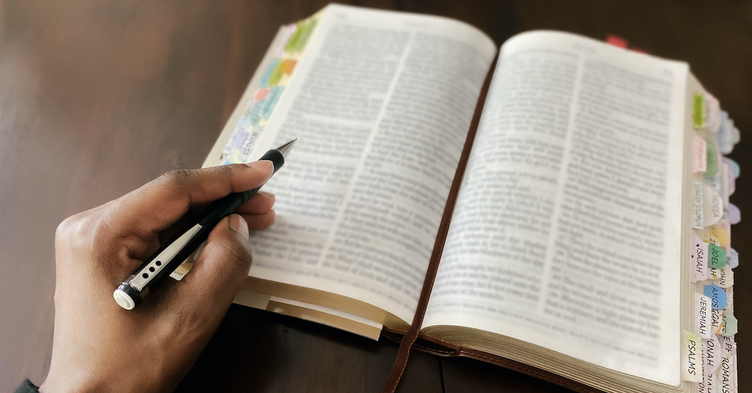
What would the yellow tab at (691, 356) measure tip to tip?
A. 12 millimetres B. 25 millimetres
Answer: B
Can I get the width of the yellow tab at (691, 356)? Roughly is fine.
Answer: 11 millimetres
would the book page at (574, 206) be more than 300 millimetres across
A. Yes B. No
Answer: B
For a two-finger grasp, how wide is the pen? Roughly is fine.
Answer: 12 millimetres
